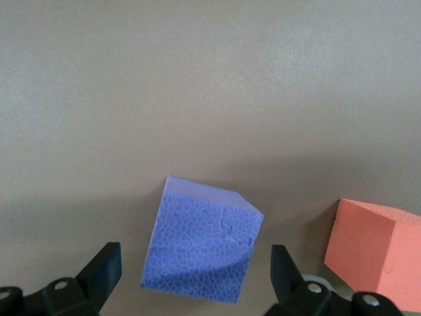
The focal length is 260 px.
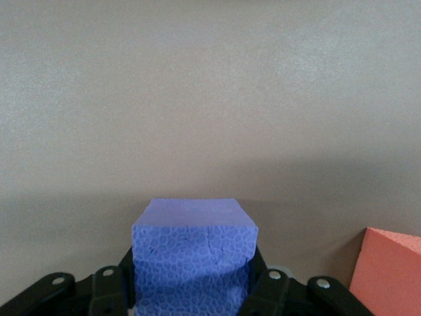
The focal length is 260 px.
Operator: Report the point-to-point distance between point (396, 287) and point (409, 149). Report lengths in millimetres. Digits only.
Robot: 101
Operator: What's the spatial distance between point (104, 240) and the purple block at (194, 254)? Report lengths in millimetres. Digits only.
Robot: 86
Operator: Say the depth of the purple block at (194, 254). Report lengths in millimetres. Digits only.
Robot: 119
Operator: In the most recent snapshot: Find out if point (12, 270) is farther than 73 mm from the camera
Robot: yes
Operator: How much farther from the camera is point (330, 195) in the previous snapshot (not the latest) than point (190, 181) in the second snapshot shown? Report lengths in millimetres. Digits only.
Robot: 43
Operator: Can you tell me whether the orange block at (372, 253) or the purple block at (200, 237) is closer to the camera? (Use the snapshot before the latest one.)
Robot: purple block
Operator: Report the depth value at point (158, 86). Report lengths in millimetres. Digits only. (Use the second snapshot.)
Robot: 168
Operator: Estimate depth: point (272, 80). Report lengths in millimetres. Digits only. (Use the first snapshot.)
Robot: 201
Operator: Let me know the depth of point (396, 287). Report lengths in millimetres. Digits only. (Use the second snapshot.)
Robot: 163
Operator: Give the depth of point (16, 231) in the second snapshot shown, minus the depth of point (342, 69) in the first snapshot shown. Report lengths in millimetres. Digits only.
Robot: -42
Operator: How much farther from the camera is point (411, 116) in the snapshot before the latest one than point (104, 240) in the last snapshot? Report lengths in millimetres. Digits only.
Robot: 49
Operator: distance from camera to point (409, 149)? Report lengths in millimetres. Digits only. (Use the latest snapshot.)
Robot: 194
